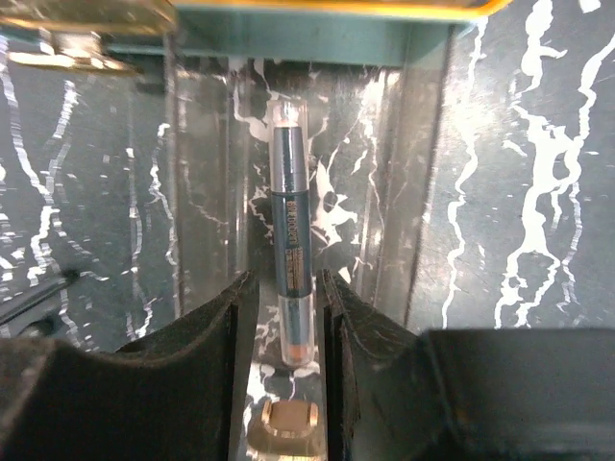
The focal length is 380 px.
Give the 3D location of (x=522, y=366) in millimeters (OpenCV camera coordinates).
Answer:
(18, 11, 32)

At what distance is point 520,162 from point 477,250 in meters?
0.044

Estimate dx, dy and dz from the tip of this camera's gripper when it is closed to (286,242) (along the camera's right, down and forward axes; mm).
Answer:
(-1, -13, 14)

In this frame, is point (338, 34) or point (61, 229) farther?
point (61, 229)

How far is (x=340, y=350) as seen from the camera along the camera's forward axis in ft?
0.225

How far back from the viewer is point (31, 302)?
0.628 feet

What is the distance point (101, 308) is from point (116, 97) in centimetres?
10.8

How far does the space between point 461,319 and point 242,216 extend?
12.2cm

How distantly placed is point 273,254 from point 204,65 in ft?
0.300

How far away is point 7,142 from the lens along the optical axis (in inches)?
6.99

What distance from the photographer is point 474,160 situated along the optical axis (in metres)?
0.171

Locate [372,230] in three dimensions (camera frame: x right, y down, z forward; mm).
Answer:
(31, -2, 182)

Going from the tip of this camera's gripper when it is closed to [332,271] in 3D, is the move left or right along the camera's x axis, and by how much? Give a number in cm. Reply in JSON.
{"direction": "right", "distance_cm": 2.0}

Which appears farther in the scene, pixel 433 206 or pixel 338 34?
pixel 433 206

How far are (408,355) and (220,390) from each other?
4.7 cm

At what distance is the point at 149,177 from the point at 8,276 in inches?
3.83

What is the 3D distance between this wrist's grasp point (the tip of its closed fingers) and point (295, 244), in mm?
18

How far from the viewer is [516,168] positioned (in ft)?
0.561

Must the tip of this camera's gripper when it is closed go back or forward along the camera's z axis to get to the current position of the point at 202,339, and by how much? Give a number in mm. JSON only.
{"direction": "back", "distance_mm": 72}

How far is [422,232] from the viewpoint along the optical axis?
0.594 feet

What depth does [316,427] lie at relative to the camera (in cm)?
16.5

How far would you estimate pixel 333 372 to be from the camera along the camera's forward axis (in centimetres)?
7.4

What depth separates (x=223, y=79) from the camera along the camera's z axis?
0.166 meters

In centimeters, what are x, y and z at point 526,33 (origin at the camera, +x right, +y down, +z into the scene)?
(9.1, -8.4, 15.6)
